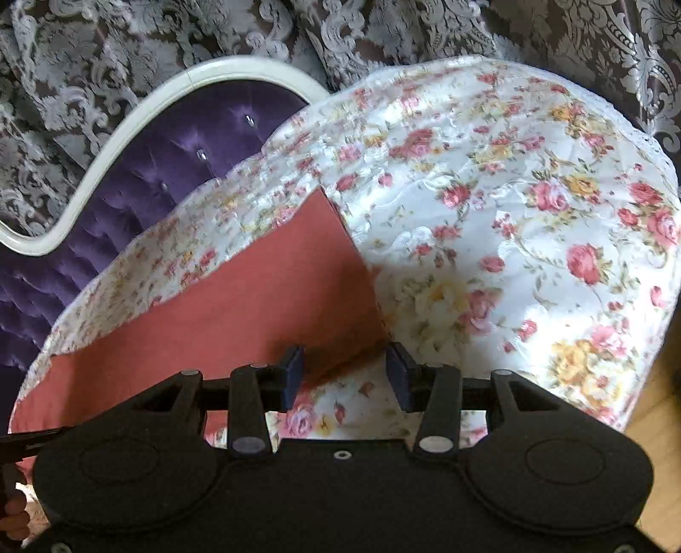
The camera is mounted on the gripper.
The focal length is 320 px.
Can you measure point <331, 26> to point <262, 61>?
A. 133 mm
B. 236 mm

A

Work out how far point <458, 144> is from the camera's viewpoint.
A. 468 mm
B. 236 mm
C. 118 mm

B

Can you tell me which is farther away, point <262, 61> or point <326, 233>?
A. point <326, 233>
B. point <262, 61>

B

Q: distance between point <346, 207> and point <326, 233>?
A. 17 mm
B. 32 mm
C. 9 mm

B

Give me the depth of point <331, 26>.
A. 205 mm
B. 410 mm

B

